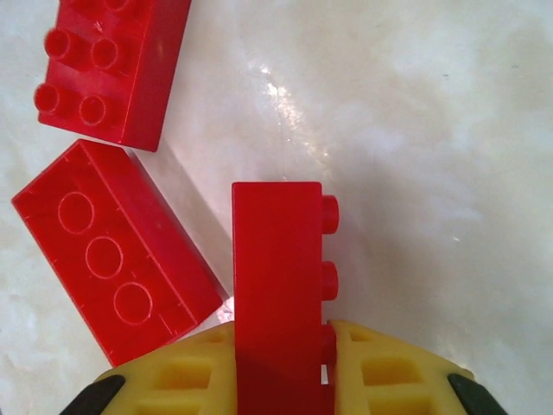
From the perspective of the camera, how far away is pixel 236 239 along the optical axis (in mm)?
71

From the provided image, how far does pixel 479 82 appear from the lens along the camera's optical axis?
9.6 centimetres

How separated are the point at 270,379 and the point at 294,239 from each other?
3.0cm

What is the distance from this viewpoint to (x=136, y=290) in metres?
0.100

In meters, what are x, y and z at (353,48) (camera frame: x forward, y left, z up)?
(0.103, -0.024, 0.050)

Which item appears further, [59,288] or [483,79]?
[59,288]

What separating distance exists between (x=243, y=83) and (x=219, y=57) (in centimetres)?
1.2

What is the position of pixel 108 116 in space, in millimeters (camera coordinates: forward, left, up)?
(98, 49, 28)

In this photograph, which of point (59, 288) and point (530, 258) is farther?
point (59, 288)

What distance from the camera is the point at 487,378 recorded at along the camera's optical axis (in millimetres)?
99

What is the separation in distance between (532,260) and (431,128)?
4.7 centimetres

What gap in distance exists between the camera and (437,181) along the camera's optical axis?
0.327 feet

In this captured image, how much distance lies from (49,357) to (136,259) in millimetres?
70

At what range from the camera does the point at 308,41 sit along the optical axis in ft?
0.347

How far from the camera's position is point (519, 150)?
95mm

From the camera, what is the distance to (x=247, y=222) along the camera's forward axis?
71 mm

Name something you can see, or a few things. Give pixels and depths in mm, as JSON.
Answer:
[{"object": "long red lego", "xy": [276, 277], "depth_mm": 71}]
